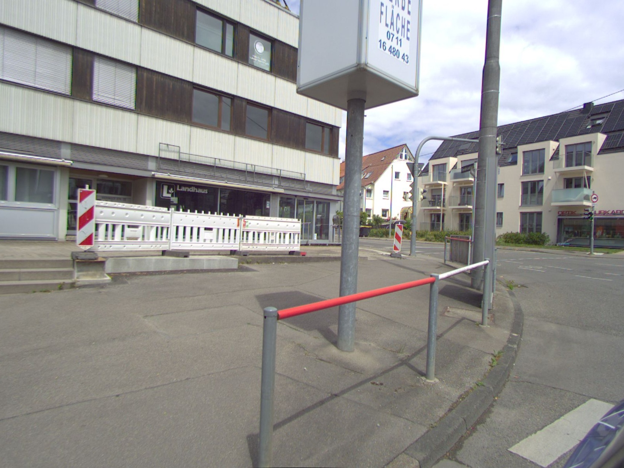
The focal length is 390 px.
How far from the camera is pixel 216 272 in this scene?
8.74m

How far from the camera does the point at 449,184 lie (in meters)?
43.5

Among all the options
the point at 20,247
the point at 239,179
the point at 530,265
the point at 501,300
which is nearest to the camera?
the point at 501,300

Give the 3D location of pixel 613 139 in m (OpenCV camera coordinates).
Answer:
(24.04, -7.25, 31.65)

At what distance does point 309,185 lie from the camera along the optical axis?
62.6 feet

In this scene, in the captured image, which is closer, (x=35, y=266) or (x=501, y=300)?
(x=35, y=266)

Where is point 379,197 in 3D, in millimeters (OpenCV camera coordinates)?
(10172, -5325, 58990)

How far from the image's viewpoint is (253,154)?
55.4ft

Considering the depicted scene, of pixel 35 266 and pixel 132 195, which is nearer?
pixel 35 266

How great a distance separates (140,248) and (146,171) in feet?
19.6

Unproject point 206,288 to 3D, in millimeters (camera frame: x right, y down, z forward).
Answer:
(-1928, 968, 7036)

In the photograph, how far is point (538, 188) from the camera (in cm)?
3577

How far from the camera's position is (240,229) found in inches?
430

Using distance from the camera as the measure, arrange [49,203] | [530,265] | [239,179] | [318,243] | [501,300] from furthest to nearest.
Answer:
[318,243]
[239,179]
[530,265]
[49,203]
[501,300]

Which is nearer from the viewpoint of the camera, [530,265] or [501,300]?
[501,300]

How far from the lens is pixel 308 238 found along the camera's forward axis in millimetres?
19500

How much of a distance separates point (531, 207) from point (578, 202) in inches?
151

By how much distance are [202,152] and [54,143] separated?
5012mm

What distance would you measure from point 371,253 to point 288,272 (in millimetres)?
6386

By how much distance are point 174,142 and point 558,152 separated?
3186 cm

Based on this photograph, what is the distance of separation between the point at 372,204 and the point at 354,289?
52.1 m

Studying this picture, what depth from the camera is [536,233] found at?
3396cm

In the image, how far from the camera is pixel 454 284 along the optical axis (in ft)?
30.1
